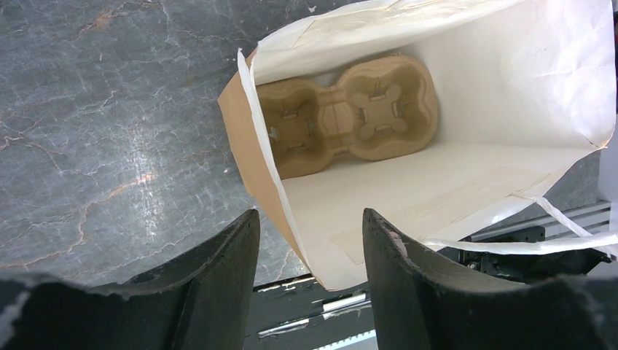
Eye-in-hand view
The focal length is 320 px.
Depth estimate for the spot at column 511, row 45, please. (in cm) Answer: 25.1
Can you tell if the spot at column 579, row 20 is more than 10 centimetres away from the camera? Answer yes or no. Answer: Yes
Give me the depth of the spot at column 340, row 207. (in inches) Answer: 9.9
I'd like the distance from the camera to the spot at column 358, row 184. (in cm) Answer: 29.4
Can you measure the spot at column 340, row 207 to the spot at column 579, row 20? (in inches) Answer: 8.0
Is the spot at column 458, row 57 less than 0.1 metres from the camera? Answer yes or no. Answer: No
